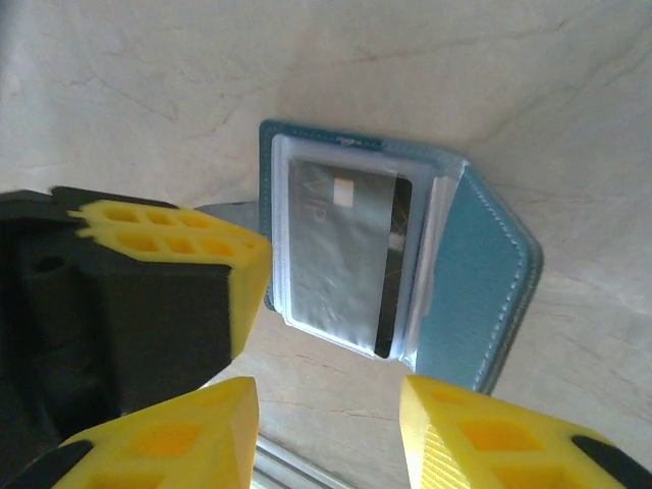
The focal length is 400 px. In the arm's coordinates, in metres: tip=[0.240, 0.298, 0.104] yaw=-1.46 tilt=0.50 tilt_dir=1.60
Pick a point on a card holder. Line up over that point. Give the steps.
Card holder: at (405, 264)
Spot straight below the gripper: (423, 260)
Gap right in the image ≈ -0.007 m
Gap up in the image ≈ -0.003 m
Image right, in the arm's axes = (cos(yaw), sin(yaw)) = (cos(-1.46), sin(-1.46)) = (0.111, -0.994)
Image up, in the arm's axes = (-sin(yaw), cos(yaw)) = (0.994, 0.111)
Move = gap right × image right + gap up × image up = -0.007 × (0.111, -0.994) + (-0.003) × (0.994, 0.111) = (-0.004, 0.007) m
Target = tip + move = (0.240, 0.298) + (-0.004, 0.007) = (0.236, 0.305) m
Length of the move = √((-0.004)² + 0.007²) = 0.008 m
Already lined up (within 0.02 m)? 0.008 < 0.02, so yes
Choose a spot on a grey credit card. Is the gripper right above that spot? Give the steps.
Grey credit card: at (342, 211)
Spot straight below the gripper: (423, 260)
Gap right in the image ≈ -0.036 m
Gap up in the image ≈ 0.014 m
Image right, in the arm's axes = (cos(yaw), sin(yaw)) = (cos(-1.46), sin(-1.46)) = (0.111, -0.994)
Image up, in the arm's axes = (-sin(yaw), cos(yaw)) = (0.994, 0.111)
Move = gap right × image right + gap up × image up = -0.036 × (0.111, -0.994) + 0.014 × (0.994, 0.111) = (0.010, 0.037) m
Target = tip + move = (0.240, 0.298) + (0.010, 0.037) = (0.250, 0.335) m
Length of the move = √(0.010² + 0.037²) = 0.038 m
Lined up (within 0.02 m)? 0.038 ≥ 0.02, so no
